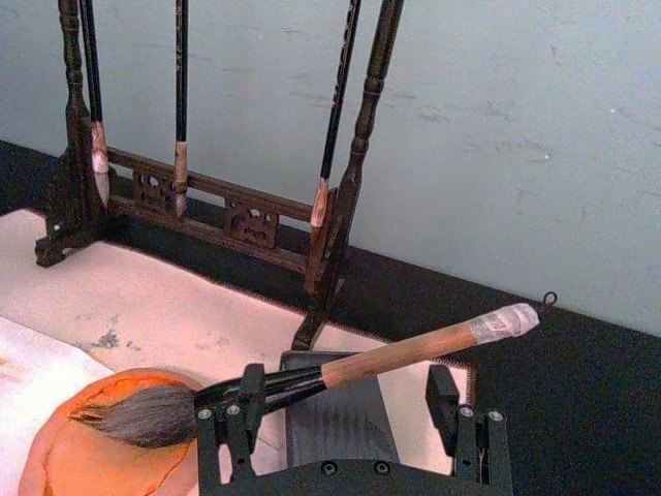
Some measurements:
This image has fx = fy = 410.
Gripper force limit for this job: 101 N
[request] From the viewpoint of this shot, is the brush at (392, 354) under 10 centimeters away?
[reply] Nope.
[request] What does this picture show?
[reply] A large brush with dark bristles lies across an orange dish and a dark tray, in front of a carved wooden rack with more brushes hanging on it.
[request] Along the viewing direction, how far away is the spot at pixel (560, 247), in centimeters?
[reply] 43.1
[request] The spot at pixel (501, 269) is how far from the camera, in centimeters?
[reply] 46.1
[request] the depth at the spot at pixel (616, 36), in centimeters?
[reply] 34.2
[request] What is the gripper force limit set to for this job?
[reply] 101 N
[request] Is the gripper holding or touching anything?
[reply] It doesn't clearly hold anything; its jaws are open near the large brush.
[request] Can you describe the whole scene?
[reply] A dark carved wooden stand with several hanging brushes stands on a pale mat against a bluish-grey wall. In front of it, a big brush with a wooden handle rests with its dark bristles over an orange dish, next to a dark ridged tray. The black jaws of a gripper reach in from the bottom of the view.
